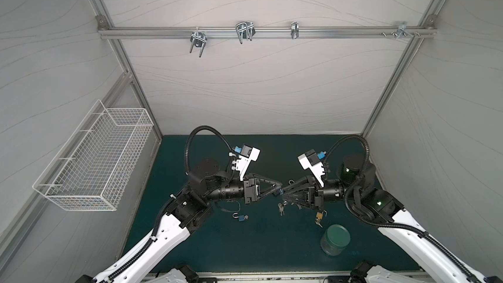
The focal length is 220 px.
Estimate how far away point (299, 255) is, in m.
0.835
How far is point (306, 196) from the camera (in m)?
0.559
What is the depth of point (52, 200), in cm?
56.1
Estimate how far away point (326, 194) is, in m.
0.547
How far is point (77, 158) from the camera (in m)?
0.646
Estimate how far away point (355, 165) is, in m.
0.500
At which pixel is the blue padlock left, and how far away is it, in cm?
(241, 218), 91.7 cm
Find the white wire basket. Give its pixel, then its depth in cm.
(93, 170), 69.7 cm
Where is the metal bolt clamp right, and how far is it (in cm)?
(402, 30), 78.4 cm
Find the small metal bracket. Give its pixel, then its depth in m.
(295, 32), 0.795 m
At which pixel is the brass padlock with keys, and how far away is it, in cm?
(319, 216), 92.6 cm
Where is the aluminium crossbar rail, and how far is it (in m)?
(391, 31), 0.813 m
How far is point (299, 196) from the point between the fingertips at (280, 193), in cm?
5.6
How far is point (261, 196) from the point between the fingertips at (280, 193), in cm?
6.6
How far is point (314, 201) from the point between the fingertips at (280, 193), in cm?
9.1
